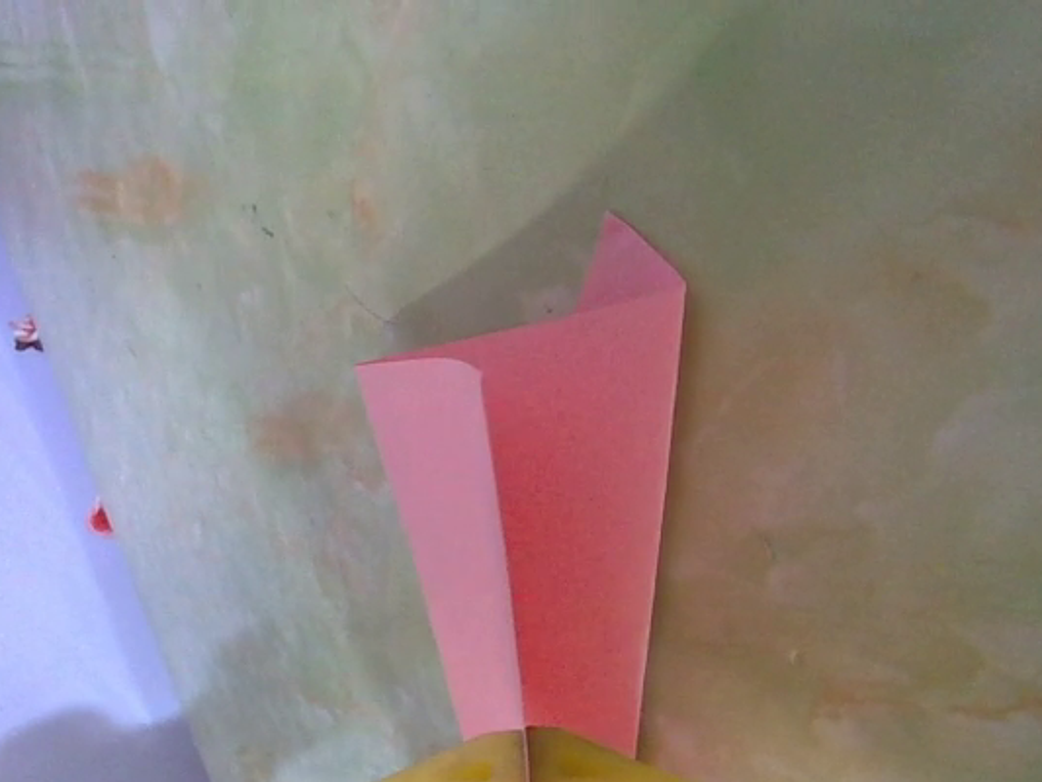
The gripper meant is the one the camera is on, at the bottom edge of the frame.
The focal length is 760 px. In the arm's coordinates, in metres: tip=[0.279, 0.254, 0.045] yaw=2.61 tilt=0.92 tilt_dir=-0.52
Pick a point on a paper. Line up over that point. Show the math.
Paper: at (521, 438)
Where the gripper would land: (704, 658)
Gap right in the image ≈ -0.021 m
Gap up in the image ≈ 0.033 m
Image right, in the arm's axes = (cos(yaw), sin(yaw)) = (cos(2.61), sin(2.61)) = (-0.862, 0.507)
Image up, in the arm's axes = (-sin(yaw), cos(yaw)) = (-0.507, -0.862)
Move = gap right × image right + gap up × image up = -0.021 × (-0.862, 0.507) + 0.033 × (-0.507, -0.862) = (0.001, -0.039) m
New position = tip + move = (0.279, 0.254) + (0.001, -0.039) = (0.280, 0.215) m
Length of the move = √(0.001² + (-0.039)²) = 0.039 m
Lined up before the move (within 0.02 m)? 0.039 ≥ 0.02, so no
